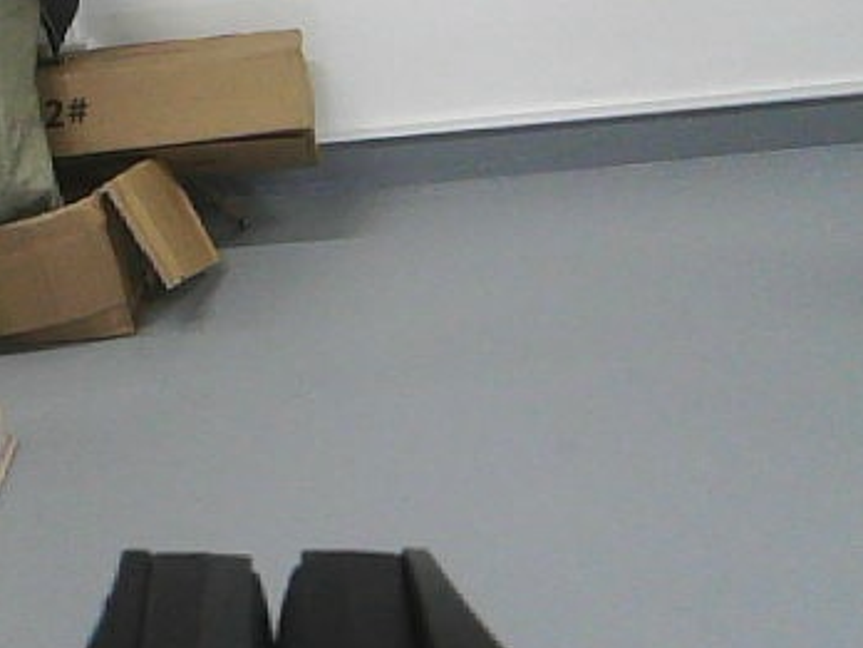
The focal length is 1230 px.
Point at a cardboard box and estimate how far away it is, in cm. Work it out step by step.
Position in the image: (216, 105)
Edges: (171, 43), (183, 172)
Span in the image = √((183 − 171)² + (172 − 43)²) = 130 px
Actual span ≈ 24.0 cm
Depth = focal length × actual span / span in the image = 1230 × 24.0 / 130 = 227.1 cm
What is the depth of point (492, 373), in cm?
184.3
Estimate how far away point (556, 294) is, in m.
2.040
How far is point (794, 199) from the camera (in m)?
2.238
